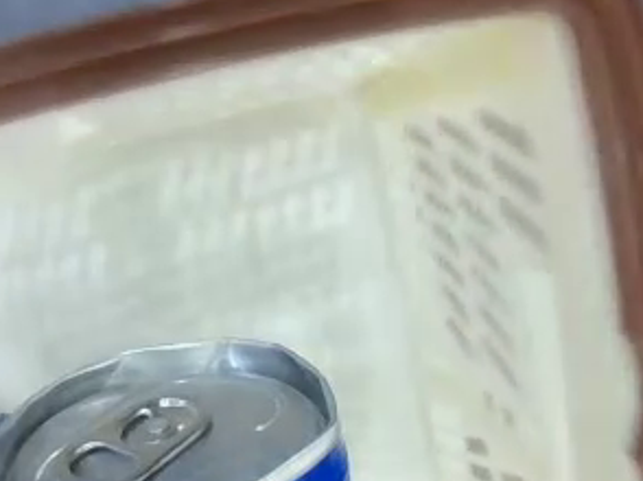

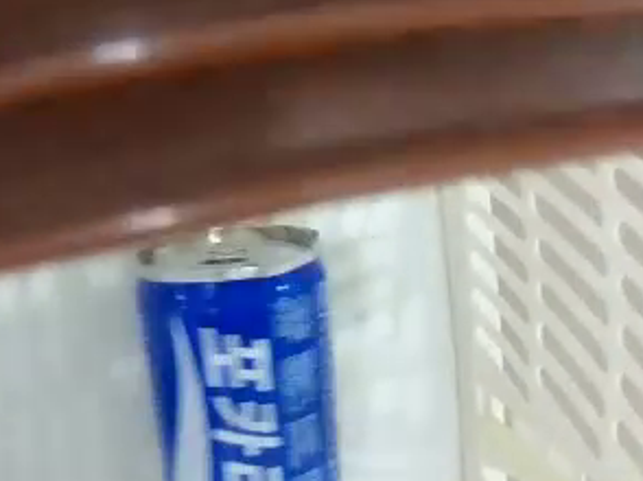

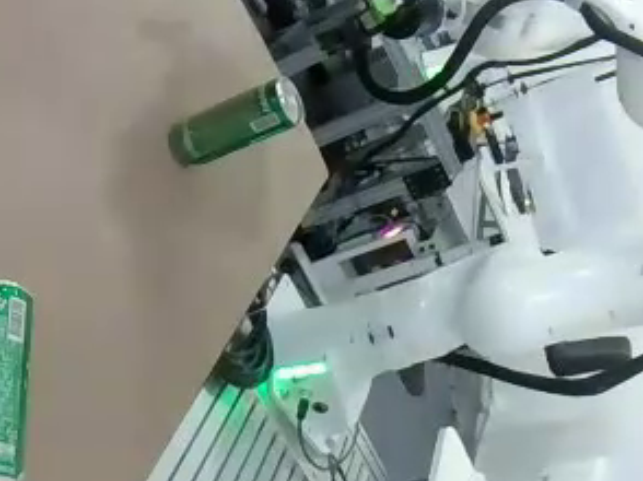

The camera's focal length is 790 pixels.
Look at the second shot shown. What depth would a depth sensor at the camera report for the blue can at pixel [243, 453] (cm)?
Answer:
19.5 cm.
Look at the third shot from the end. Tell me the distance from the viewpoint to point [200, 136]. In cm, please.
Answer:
32.5 cm.
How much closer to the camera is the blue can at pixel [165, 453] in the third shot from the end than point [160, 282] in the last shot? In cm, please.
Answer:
61.6 cm.
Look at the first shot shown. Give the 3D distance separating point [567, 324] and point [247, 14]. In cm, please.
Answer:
10.4 cm.
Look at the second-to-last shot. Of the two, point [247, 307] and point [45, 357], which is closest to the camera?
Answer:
Point [247, 307].
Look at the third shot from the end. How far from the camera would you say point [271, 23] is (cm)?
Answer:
13.0 cm.
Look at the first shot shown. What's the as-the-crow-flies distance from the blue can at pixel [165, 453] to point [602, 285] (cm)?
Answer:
9.7 cm.
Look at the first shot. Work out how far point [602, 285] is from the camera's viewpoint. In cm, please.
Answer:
15.4 cm.
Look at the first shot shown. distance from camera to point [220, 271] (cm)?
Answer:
33.1 cm.
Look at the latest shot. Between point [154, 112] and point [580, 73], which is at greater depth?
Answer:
Point [580, 73].
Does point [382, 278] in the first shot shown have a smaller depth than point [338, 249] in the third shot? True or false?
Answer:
True.
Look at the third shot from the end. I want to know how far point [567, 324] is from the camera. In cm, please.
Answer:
18.1 cm.
